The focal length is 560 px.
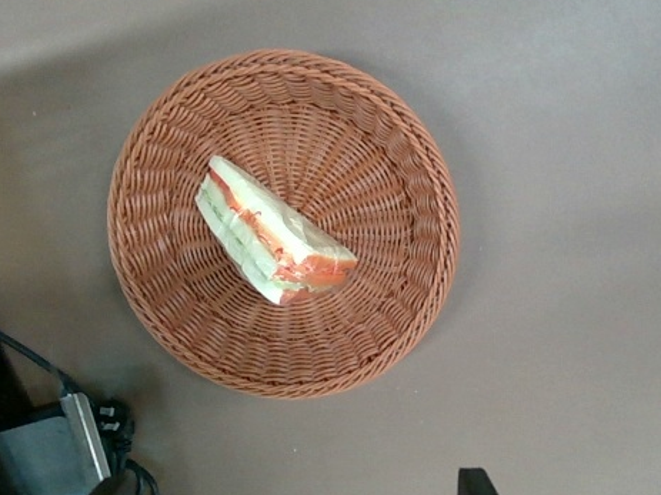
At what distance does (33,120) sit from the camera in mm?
521

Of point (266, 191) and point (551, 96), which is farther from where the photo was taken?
point (551, 96)

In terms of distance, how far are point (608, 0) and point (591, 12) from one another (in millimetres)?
17

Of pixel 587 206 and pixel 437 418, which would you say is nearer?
pixel 587 206

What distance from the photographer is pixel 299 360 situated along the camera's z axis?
1.709 ft

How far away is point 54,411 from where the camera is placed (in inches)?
20.57

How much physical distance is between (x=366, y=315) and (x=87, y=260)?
0.879 ft

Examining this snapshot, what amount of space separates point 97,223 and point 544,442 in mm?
492

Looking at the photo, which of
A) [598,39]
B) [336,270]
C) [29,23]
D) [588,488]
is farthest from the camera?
[588,488]

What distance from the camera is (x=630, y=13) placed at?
1.529 ft

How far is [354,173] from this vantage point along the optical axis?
0.496m

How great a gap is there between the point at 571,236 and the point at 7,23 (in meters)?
0.530

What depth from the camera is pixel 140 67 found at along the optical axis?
50.6cm

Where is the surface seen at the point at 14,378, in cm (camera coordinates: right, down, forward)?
(-31.1, 13.1, 56.8)

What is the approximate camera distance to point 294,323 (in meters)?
0.530

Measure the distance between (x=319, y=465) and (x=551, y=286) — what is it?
301 mm

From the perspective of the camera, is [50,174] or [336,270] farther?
[50,174]

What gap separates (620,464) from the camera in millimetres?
547

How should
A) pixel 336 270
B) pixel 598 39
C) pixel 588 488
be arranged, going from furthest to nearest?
pixel 588 488 > pixel 598 39 > pixel 336 270

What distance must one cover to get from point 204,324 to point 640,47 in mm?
461

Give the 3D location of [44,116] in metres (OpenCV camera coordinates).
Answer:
(-0.251, -0.115, 0.519)

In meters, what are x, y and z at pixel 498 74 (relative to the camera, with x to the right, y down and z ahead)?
(0.148, -0.151, 0.484)

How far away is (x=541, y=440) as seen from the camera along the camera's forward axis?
21.55 inches
